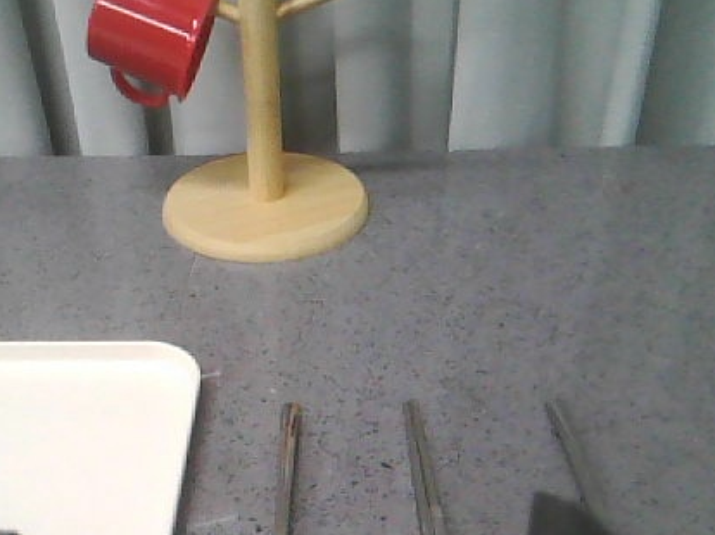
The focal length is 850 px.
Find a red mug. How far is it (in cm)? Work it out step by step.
Pixel: (151, 23)
Edges: (90, 15), (203, 54)
Apparent size = √((203 - 90)² + (54 - 15)²) = 120 px
Real size ≈ 7.1 cm
Depth = focal length × real size / apparent size = 850 × 7.1 / 120 = 50.3 cm
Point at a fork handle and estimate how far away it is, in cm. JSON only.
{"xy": [292, 411], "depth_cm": 44.2}
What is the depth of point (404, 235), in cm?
58.0
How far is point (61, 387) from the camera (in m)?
0.464
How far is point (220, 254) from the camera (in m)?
0.565
